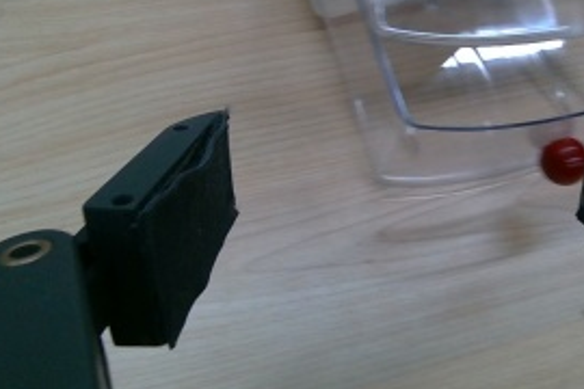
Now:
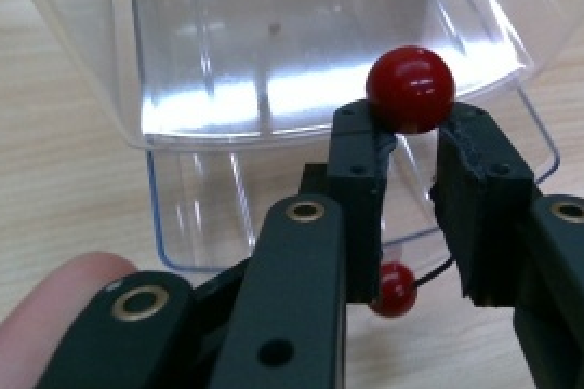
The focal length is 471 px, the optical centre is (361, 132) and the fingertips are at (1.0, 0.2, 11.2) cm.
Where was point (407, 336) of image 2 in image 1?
[542, 209]
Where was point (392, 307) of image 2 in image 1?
[566, 176]
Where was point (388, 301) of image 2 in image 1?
[561, 171]
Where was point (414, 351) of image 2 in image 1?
[550, 222]
